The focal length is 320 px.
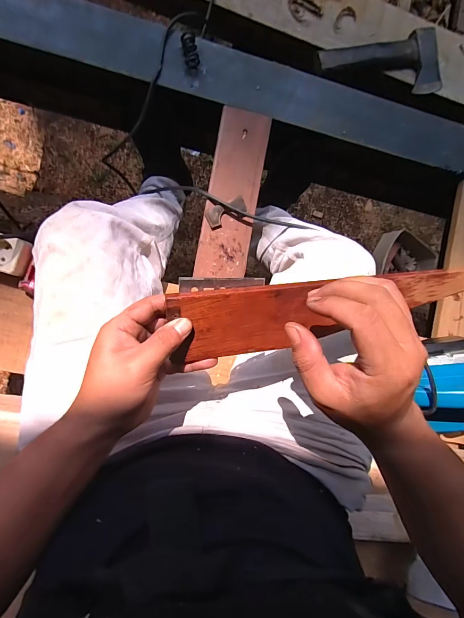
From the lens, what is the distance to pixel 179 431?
1.134ft

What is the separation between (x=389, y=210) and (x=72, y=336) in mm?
1768

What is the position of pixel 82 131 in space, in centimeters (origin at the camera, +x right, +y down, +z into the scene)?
(-67.8, -80.6, 144.9)

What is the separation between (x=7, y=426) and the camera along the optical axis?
469 mm

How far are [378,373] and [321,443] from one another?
0.207 m

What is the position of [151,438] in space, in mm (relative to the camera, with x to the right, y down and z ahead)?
(-85, 136, 336)

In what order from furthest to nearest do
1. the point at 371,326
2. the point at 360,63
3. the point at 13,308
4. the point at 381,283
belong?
the point at 360,63 → the point at 13,308 → the point at 381,283 → the point at 371,326

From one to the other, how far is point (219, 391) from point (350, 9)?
0.796m

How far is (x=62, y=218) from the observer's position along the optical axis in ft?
1.357

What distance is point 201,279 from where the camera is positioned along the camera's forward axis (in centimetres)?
28.7

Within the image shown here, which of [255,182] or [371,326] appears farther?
[255,182]

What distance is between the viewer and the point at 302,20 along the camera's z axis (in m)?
0.634

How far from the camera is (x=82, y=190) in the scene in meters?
1.433

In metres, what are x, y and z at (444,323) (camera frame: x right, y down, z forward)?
(0.432, 0.029, 0.649)

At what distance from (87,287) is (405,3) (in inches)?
92.65

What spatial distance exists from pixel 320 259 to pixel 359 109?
372mm

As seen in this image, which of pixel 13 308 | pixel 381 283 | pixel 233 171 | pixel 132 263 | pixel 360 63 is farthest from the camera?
pixel 360 63

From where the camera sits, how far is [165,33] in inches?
21.46

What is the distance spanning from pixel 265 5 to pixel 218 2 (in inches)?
3.74

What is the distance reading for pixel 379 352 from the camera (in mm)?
202

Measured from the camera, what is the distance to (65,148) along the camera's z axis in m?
1.433

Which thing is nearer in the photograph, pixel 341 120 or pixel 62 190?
pixel 341 120

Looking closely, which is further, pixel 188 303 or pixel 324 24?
pixel 324 24
